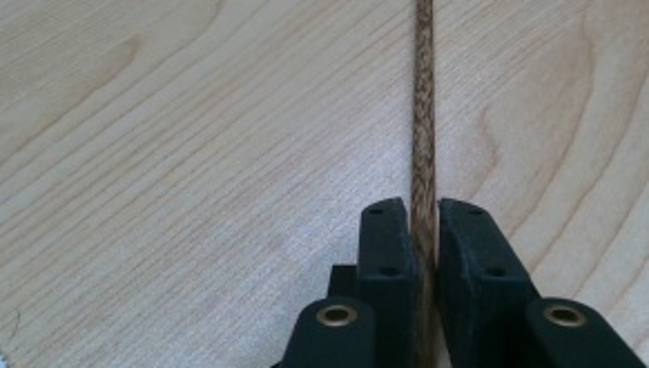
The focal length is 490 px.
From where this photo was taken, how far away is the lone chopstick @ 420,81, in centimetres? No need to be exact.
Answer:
roughly 14 centimetres
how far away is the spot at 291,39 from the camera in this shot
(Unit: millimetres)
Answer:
roughly 153 millimetres
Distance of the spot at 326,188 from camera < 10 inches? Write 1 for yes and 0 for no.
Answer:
1
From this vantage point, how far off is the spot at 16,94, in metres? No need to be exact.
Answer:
roughly 0.15 metres
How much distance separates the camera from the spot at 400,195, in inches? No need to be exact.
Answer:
roughly 5 inches
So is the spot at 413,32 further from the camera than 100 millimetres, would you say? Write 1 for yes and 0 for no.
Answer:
1
